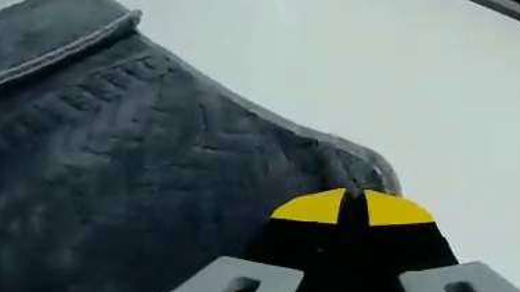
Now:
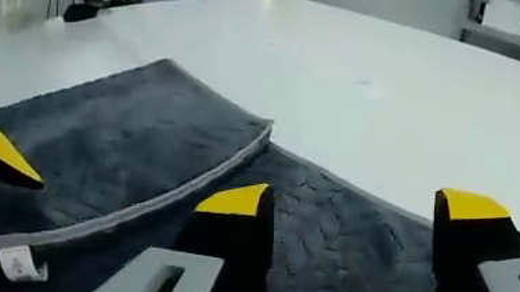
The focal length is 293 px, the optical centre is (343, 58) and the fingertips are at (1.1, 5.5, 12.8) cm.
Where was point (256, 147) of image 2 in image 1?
[114, 30]
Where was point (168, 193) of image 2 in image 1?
[27, 61]
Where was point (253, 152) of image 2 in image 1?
[111, 35]
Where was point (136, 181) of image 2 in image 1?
[16, 62]
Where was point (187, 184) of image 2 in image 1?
[44, 56]
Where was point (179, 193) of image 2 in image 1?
[37, 63]
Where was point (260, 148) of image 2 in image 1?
[120, 33]
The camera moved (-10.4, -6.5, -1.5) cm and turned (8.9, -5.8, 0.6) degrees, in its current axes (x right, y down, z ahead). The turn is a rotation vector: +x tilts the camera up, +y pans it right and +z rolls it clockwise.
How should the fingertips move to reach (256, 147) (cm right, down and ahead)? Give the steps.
In image 1: (114, 30)
Lens distortion: too large to triangulate
Depth ≈ 22.9 cm
Right of the camera ≈ -7.3 cm
Down from the camera ≈ 7.4 cm
From the fingertips = (right, down, depth) − fingertips = (-7.3, 7.4, 22.9) − (1.1, 5.5, 12.8) = (-8.4, 1.9, 10.1) cm
Would the fingertips close on that exact spot? no
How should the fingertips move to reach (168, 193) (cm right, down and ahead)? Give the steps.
In image 1: (27, 61)
Lens distortion: too large to triangulate
Depth ≈ 15.4 cm
Right of the camera ≈ -11.7 cm
Down from the camera ≈ 8.9 cm
From the fingertips = (right, down, depth) − fingertips = (-11.7, 8.9, 15.4) − (1.1, 5.5, 12.8) = (-12.8, 3.4, 2.6) cm
Would the fingertips close on that exact spot? no
